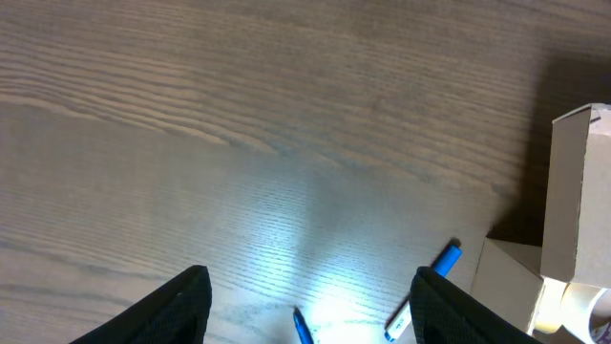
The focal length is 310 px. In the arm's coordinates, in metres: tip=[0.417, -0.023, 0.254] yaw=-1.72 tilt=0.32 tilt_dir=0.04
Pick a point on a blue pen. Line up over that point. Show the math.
Blue pen: at (300, 321)
Where the gripper would land: (322, 170)
Offset right in the image ≈ -0.025 m
Offset up in the image ≈ -0.190 m
Image right, in the arm's axes = (cos(yaw), sin(yaw)) = (cos(-1.72), sin(-1.72)) = (-0.149, -0.989)
Image up, in the arm's axes = (-sin(yaw), cos(yaw)) = (0.989, -0.149)
Move = offset right * image right + offset up * image up = -0.025 * (-0.149, -0.989) + (-0.190) * (0.989, -0.149) = (-0.184, 0.053) m
Target = tip + move = (0.417, -0.023) + (-0.184, 0.053) = (0.233, 0.030) m
Distance to move = sqrt((-0.184)^2 + 0.053^2) = 0.191 m
Lined up before moving (within 0.02 m)? 0.191 >= 0.02, so no
